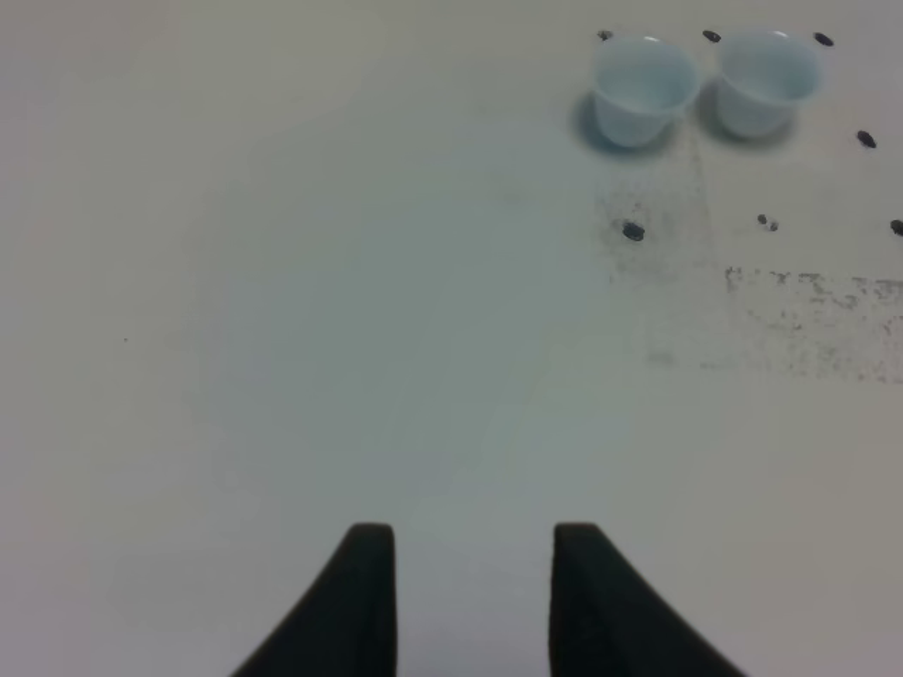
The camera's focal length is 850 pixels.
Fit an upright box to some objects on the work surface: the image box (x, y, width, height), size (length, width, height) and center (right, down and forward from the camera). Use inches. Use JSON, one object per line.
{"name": "white cup", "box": [594, 37, 106, 111], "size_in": [2.1, 2.1, 1.8], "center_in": [3.9, -4.8, 18.1]}

